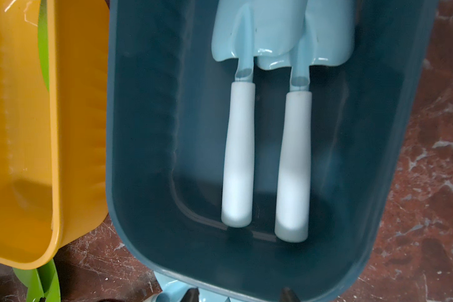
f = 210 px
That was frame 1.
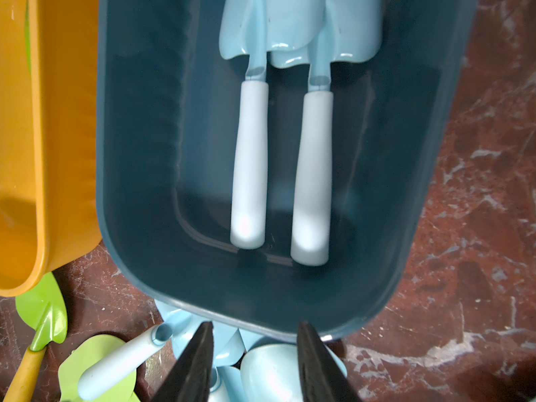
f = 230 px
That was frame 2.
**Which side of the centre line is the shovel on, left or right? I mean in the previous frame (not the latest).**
right

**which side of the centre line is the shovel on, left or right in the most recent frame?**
left

